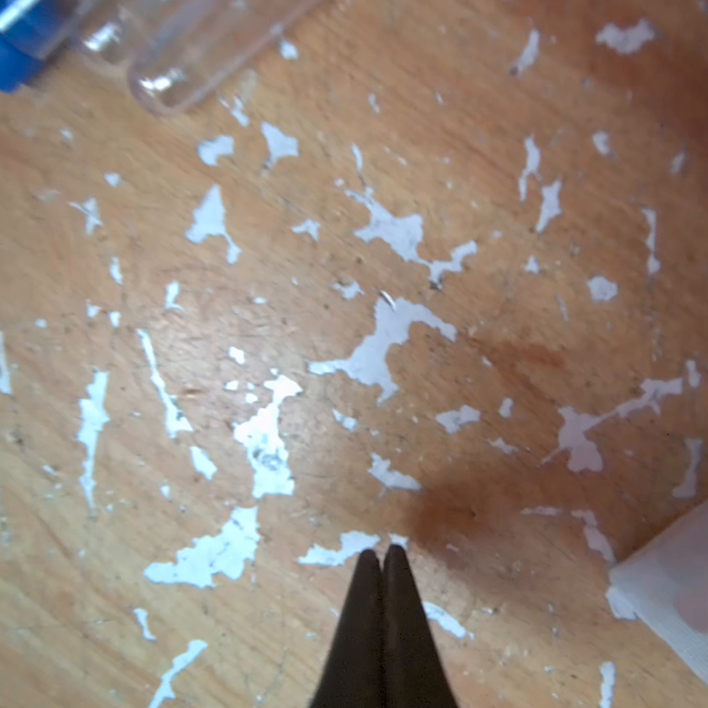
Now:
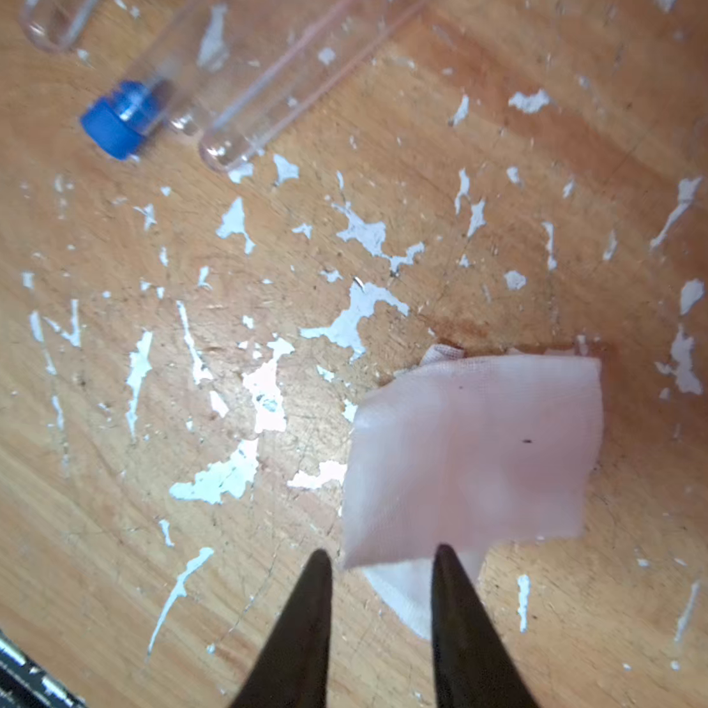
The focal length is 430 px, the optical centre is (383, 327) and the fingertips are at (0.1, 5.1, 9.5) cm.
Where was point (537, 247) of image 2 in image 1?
[634, 243]
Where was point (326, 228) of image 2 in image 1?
[340, 225]
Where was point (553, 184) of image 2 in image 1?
[657, 155]
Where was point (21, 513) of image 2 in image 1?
out of view
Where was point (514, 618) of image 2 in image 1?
out of view
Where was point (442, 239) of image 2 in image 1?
[502, 236]
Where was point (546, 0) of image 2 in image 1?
out of view
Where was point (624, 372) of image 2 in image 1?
out of view
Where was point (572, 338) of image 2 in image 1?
[679, 365]
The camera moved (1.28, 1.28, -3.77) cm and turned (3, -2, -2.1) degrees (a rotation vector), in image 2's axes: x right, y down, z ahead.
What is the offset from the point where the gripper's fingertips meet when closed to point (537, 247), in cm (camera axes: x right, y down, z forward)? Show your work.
Match in image 1: (634, 243)
Lens distortion: small
Corrected for the turn = (634, 243) rotated by (-3, 2, 2.1) degrees = (655, 274)
Disparity in x = 655 - 537 = 118 px
Pixels from centre = 655 - 383 = 272 px
Depth = (focal length × move right - pixels from centre × move ahead) / disparity = (430 × 1.28 - 272 × (-3.77)) / 118 = (550.4 - (-1025.44)) / 118 = 1575.84 / 118 = 13.4 cm
Right of the camera ≈ 4.8 cm
Down from the camera ≈ -2.3 cm
Offset = (right, down, depth) - fingertips = (4.8, -2.3, 13.4) - (0.1, 5.1, 9.5) = (4.7, -7.4, 3.9) cm
Between the fingers? no
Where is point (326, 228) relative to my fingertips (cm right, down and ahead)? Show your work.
Match in image 1: (340, 225)
Lens distortion: small
Corrected for the turn = (340, 225) rotated by (-3, 2, 2.1) degrees = (359, 248)
Disparity in x = 359 - 326 = 33 px
Pixels from centre = 359 - 383 = -24 px
Depth = (focal length × move right - pixels from centre × move ahead) / disparity = (430 × 1.28 - (-24) × (-3.77)) / 33 = (550.4 - 90.48) / 33 = 459.92 / 33 = 13.9 cm
Right of the camera ≈ -1.8 cm
Down from the camera ≈ -3.0 cm
Offset = (right, down, depth) - fingertips = (-1.8, -3.0, 13.9) - (0.1, 5.1, 9.5) = (-1.9, -8.1, 4.4) cm
Between the fingers? no
